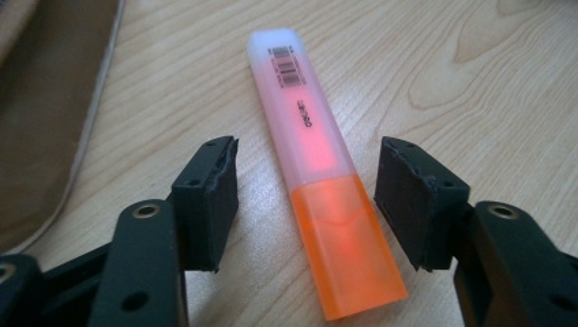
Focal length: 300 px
For my lab report, what is the width of the orange highlighter?
2.5 cm
Could you estimate how far the brown case is from the camera?
10.0 cm
Please report the distance between the lens and the orange highlighter.
9.8 cm
